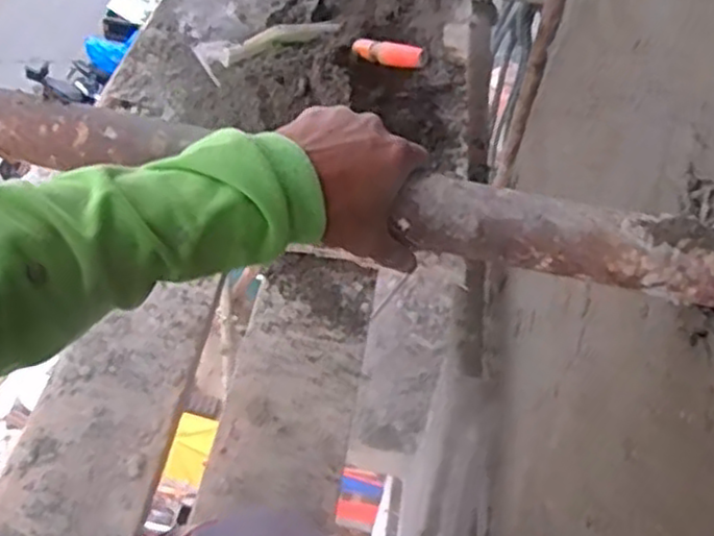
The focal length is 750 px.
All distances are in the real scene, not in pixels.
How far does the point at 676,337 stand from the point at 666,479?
92 mm

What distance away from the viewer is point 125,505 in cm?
73.0

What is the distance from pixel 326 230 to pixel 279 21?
94.9 cm

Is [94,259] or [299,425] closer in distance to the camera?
[94,259]

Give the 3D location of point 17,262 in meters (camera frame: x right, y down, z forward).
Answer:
(-0.155, -0.002, 0.330)

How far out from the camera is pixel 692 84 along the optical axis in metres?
0.577

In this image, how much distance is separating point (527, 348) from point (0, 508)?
614mm

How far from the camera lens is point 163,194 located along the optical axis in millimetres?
384

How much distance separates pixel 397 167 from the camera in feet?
1.525

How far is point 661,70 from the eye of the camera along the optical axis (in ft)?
2.140

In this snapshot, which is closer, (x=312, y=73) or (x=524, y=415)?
(x=524, y=415)

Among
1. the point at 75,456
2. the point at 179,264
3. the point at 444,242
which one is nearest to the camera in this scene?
the point at 179,264

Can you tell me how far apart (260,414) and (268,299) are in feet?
0.559

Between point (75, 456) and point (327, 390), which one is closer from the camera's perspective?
point (75, 456)

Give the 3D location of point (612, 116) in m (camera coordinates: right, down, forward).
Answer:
(0.248, -0.148, 0.772)

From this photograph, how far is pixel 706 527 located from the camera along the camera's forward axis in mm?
427

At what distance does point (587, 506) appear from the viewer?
2.036 feet

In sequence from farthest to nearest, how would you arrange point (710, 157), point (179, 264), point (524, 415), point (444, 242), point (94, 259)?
point (524, 415), point (710, 157), point (444, 242), point (179, 264), point (94, 259)

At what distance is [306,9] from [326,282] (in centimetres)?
61.5

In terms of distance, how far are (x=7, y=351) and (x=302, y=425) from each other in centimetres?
52.5

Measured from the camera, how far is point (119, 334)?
2.926 ft

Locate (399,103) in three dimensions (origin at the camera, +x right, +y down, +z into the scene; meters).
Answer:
(0.062, -0.255, 1.198)

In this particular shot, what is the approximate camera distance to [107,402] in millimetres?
813
